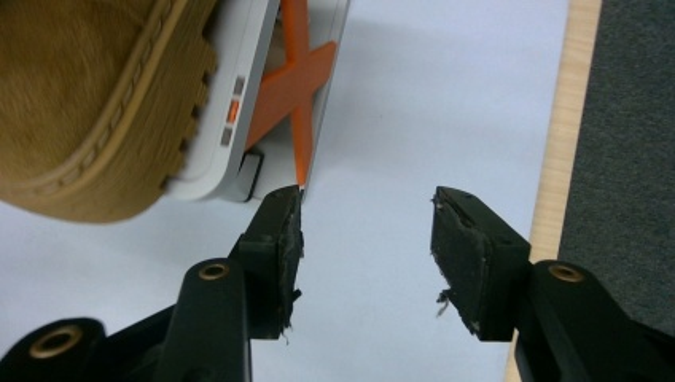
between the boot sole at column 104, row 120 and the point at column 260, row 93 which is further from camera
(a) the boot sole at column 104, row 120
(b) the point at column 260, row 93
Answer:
b
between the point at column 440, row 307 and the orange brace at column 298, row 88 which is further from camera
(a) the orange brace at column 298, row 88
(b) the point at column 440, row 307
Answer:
b
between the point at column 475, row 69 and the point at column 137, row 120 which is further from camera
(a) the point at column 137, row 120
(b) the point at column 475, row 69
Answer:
b
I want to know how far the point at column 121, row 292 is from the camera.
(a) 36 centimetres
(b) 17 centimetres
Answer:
a
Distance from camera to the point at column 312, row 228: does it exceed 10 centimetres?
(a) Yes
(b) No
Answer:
a
